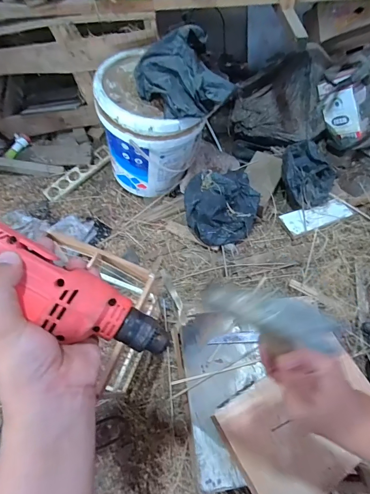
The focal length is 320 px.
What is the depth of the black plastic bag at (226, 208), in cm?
99.2
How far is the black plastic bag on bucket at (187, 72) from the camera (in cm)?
77.8
